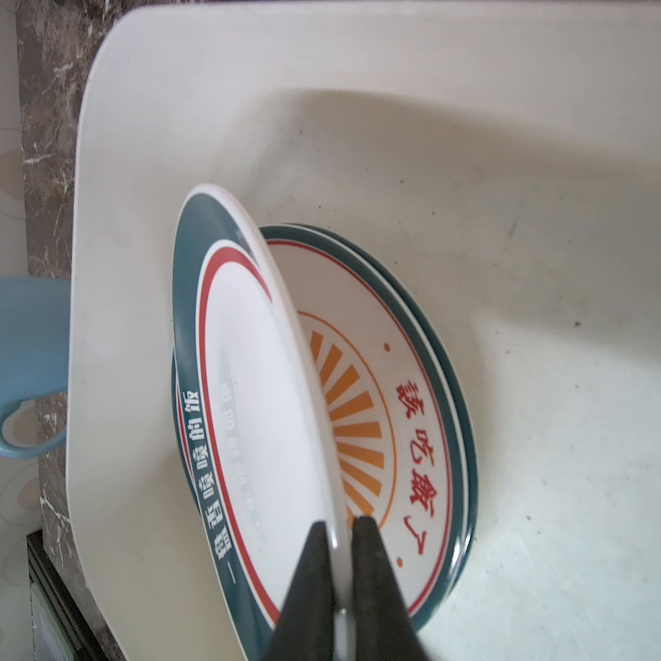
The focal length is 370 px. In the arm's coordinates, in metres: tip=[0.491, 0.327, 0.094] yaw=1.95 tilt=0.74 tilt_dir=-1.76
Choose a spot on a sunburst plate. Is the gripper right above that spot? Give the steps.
Sunburst plate: pixel (365, 412)
Where the gripper would land: (417, 472)
Error right in the image: about -0.023 m
Error up in the image: about 0.016 m
Image right, in the arm's axes = (cos(yaw), sin(yaw)) = (cos(1.95), sin(1.95)) = (-0.370, 0.929)
Image up, in the arm's axes = (-sin(yaw), cos(yaw)) = (-0.929, -0.370)
Move = error right * image right + error up * image up = -0.023 * (-0.370, 0.929) + 0.016 * (-0.929, -0.370) = (-0.006, -0.027) m
New position = tip + move = (0.491, 0.327) + (-0.006, -0.027) = (0.485, 0.300) m
Distance to move = sqrt((-0.006)^2 + (-0.027)^2) = 0.028 m
Lined up (within 0.02 m)? 0.028 >= 0.02, so no
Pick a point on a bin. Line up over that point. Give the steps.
Bin: pixel (617, 342)
Where the gripper would land: (417, 472)
Error right in the image: about 0.053 m
Error up in the image: about 0.044 m
Image right, in the arm's axes = (cos(yaw), sin(yaw)) = (cos(1.95), sin(1.95)) = (-0.370, 0.929)
Image up, in the arm's axes = (-sin(yaw), cos(yaw)) = (-0.929, -0.370)
Move = error right * image right + error up * image up = 0.053 * (-0.370, 0.929) + 0.044 * (-0.929, -0.370) = (-0.060, 0.033) m
New position = tip + move = (0.491, 0.327) + (-0.060, 0.033) = (0.431, 0.360) m
Distance to move = sqrt((-0.060)^2 + 0.033^2) = 0.068 m
Lined up to begin with (within 0.02 m)? 0.068 >= 0.02, so no
